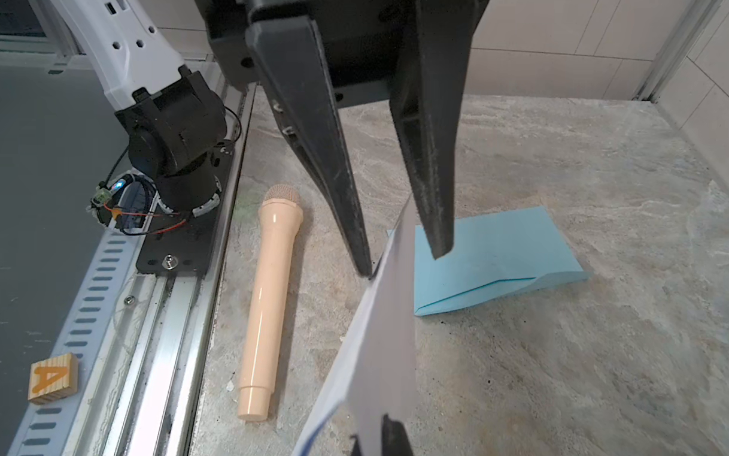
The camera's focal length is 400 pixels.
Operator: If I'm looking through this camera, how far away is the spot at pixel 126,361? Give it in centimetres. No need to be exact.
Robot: Approx. 38 centimetres
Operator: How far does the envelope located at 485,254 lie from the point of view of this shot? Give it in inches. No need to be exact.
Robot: Approx. 19 inches
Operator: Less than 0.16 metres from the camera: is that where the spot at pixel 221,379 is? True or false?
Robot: False
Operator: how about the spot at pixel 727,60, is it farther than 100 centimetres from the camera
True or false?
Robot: False
